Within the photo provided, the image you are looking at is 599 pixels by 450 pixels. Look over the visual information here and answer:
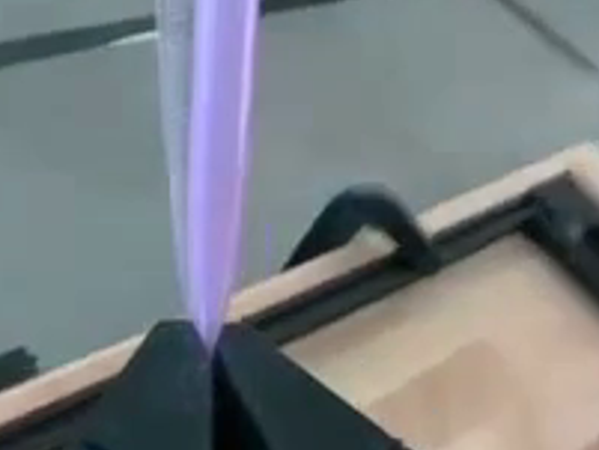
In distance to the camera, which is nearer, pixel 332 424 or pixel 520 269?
pixel 332 424

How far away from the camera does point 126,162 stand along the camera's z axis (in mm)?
1739

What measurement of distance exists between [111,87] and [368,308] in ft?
4.37

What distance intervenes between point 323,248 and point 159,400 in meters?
0.59

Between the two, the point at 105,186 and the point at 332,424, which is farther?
the point at 105,186

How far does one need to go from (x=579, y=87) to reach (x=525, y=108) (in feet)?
0.82

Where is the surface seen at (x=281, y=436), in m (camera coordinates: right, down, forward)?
(-0.002, 0.017, 0.078)

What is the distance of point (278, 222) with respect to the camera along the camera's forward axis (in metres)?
1.71

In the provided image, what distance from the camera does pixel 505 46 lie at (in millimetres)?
2486

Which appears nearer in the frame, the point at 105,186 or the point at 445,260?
the point at 445,260

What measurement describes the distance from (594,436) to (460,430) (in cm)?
10.2

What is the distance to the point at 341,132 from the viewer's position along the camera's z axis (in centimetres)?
196.2

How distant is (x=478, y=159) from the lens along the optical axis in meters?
2.10

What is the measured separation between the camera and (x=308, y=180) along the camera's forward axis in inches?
71.68

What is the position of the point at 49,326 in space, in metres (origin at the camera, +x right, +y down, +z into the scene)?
(-0.383, 0.155, 1.439)

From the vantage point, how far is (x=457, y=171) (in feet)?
6.70

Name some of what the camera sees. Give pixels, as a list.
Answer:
- straw [207, 290]

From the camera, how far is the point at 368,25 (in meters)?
2.29
